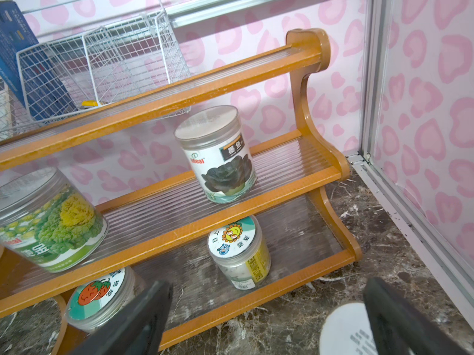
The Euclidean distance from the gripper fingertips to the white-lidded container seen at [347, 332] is 16.0 cm.
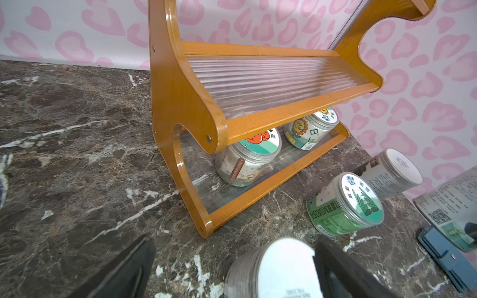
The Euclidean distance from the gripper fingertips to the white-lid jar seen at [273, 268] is 8.7 cm.
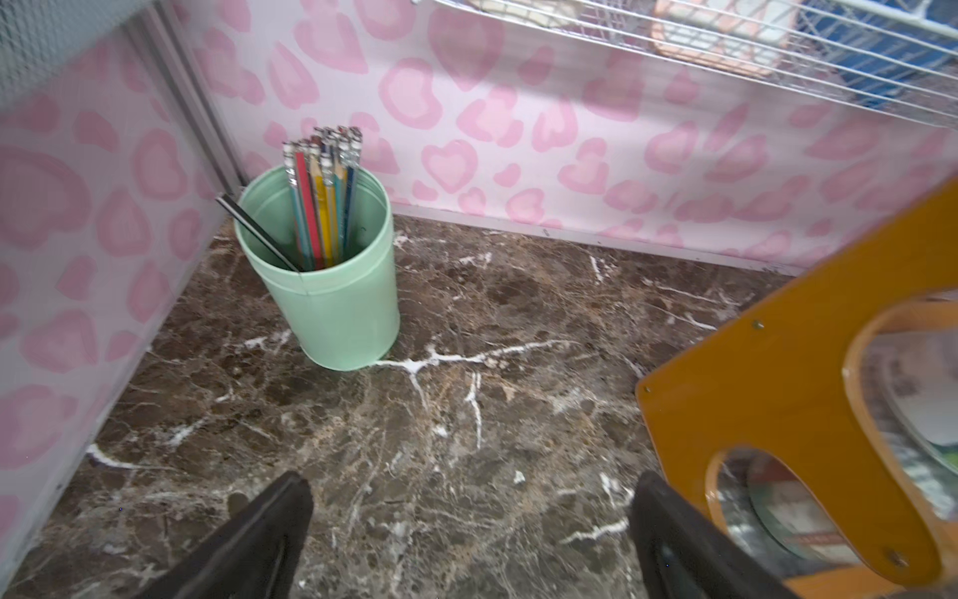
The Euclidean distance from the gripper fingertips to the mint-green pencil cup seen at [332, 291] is 16.7 cm.
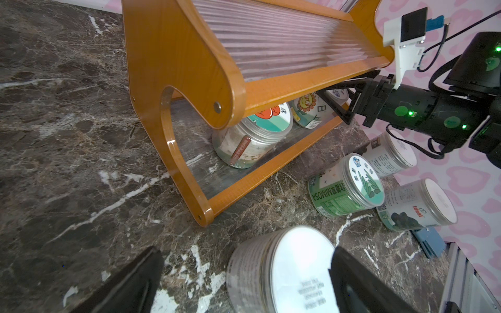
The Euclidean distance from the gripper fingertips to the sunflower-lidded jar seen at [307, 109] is 31.9 cm.
